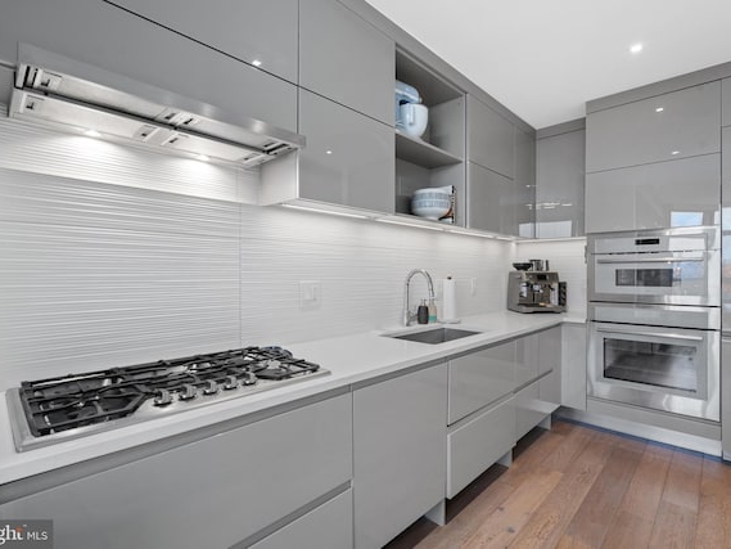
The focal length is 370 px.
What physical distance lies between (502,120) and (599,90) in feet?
2.17

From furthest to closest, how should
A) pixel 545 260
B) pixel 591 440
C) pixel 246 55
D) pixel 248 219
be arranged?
pixel 545 260, pixel 591 440, pixel 248 219, pixel 246 55

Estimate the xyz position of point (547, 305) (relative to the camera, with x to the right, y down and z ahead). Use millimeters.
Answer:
(1532, 259, 3097)

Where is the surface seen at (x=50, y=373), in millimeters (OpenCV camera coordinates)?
(-942, 297, 1148)

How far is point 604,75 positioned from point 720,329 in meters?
1.77

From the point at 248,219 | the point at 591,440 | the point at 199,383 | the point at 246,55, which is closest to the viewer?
the point at 199,383

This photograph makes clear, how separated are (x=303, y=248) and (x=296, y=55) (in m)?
0.81

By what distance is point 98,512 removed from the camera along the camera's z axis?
2.54ft

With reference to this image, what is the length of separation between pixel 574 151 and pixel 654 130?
0.61 meters

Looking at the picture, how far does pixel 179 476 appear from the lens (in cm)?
88

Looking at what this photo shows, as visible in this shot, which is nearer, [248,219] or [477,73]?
[248,219]

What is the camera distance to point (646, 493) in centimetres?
201

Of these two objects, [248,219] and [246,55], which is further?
[248,219]

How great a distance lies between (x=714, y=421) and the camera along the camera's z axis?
230cm

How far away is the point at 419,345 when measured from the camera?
173cm

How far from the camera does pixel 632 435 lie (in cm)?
269

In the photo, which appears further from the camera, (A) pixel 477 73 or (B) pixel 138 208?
(A) pixel 477 73

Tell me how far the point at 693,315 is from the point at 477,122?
1894mm

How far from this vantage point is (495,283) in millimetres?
3298

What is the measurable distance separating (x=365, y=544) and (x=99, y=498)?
37.0 inches

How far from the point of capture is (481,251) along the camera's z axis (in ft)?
10.2

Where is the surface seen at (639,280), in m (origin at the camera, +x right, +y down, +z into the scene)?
(1.94, 0.05, 2.60)

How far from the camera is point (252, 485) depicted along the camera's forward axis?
1015mm
